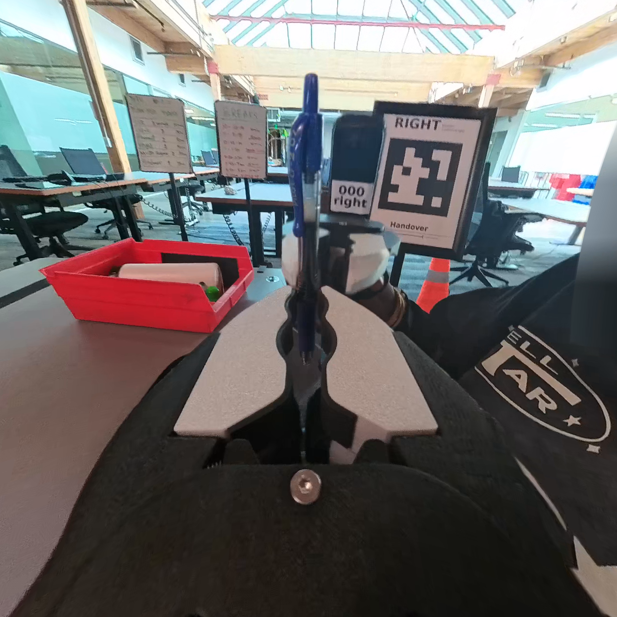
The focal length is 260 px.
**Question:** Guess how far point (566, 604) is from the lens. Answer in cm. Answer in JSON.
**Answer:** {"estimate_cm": 3.9}

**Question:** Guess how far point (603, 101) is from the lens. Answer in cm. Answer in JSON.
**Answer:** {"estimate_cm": 413.7}

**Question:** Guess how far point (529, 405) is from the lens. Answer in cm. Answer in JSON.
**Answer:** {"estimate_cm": 23.6}

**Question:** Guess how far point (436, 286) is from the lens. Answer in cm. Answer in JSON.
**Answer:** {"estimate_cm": 142.0}

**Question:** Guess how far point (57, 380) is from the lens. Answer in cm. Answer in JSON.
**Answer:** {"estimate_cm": 35.7}

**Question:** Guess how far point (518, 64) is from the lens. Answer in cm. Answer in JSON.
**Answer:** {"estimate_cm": 483.0}

